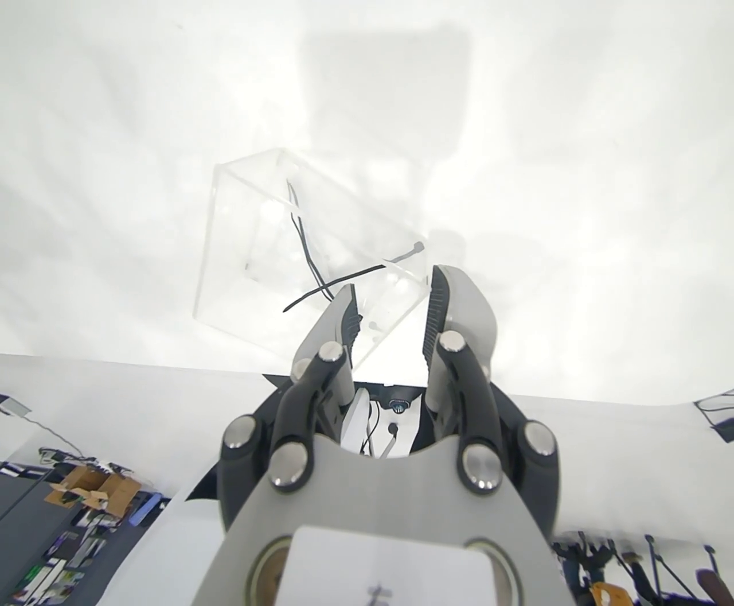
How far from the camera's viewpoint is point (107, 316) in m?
0.216

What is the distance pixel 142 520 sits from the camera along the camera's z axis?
2934mm

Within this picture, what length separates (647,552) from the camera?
2472 millimetres

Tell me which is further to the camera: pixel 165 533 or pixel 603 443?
pixel 603 443

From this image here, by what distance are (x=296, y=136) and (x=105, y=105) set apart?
0.092 meters

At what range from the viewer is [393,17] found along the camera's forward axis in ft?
0.300

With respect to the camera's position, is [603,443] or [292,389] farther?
[603,443]

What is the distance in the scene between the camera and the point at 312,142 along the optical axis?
11.9 cm

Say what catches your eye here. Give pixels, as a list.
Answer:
- zip ties (321, 288)
- clear box (230, 240)

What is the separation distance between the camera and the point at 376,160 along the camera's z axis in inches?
4.73

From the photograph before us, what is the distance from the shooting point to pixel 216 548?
0.287 m

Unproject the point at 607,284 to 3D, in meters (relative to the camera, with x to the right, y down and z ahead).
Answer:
(0.122, 0.001, 0.143)

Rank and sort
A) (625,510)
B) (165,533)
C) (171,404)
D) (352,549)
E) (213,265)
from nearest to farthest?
(352,549) → (213,265) → (165,533) → (171,404) → (625,510)

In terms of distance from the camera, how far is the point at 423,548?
0.149ft

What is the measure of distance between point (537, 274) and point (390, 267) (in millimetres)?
84

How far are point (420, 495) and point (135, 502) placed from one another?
16.372 feet

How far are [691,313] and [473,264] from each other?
0.421ft

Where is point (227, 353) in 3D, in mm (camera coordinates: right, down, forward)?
(-143, 63, 227)
